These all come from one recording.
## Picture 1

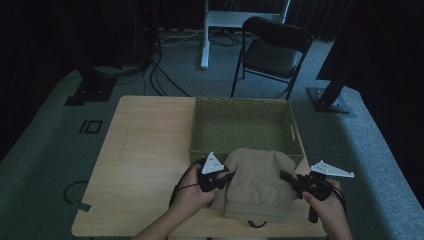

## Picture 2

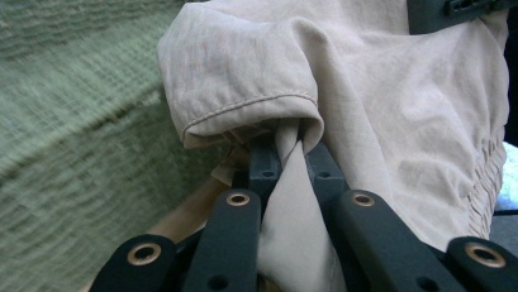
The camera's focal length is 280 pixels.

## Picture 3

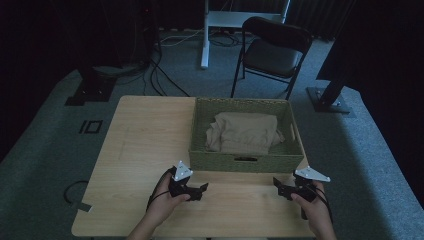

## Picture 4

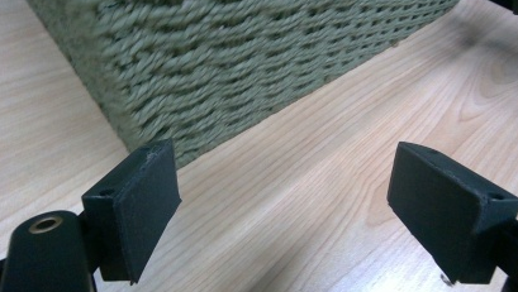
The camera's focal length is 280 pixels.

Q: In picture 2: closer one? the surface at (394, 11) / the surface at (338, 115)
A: The surface at (338, 115)
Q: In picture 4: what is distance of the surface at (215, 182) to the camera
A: Around 6.2 inches
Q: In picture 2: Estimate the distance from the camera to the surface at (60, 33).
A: Around 12.6 inches
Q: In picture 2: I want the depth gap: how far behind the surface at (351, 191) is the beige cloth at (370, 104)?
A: Around 3.3 inches
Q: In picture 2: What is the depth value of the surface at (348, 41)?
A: Around 6.9 inches
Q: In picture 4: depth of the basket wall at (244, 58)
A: Around 5.4 inches
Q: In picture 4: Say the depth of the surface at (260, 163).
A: Around 6.6 inches
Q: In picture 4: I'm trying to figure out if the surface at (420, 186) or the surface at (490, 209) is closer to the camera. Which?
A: The surface at (490, 209)
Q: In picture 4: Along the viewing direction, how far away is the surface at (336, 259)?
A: Around 5.5 inches
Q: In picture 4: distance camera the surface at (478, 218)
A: Around 2.5 inches
